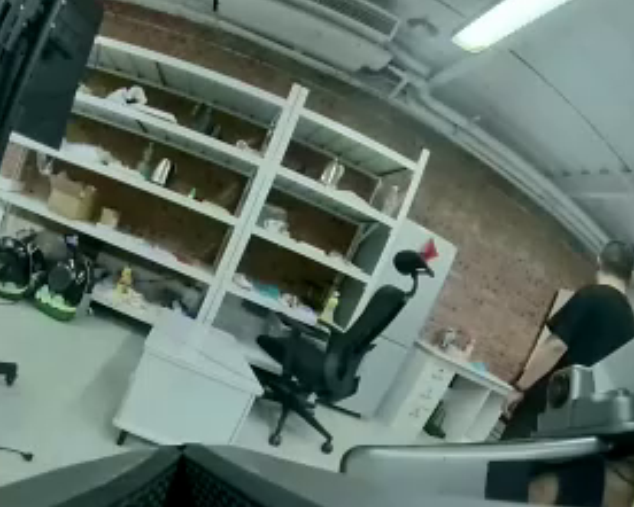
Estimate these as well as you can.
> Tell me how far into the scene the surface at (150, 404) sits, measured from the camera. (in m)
1.16 m
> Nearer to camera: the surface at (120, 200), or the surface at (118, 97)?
the surface at (118, 97)
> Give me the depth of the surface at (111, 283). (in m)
2.34 m
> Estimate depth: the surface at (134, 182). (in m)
2.06 m
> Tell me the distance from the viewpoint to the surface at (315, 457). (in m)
1.95 m
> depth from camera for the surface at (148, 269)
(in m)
2.74 m
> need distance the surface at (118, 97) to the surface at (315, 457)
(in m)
2.71 m
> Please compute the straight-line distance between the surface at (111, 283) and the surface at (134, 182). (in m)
0.86 m
